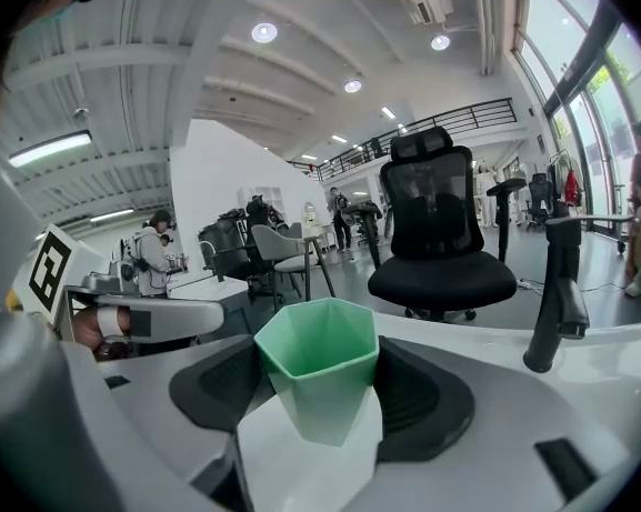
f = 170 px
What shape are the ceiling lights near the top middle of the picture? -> The ceiling lights near the top middle are round.
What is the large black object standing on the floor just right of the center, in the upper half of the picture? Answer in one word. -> Chair
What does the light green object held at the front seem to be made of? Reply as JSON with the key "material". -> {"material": "plastic"}
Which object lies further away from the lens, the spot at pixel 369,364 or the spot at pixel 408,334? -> The spot at pixel 408,334 is further.
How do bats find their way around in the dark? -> Most bats make high-pitched calls and listen for the echoes.
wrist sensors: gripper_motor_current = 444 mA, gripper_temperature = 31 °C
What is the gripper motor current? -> It is 444 mA.
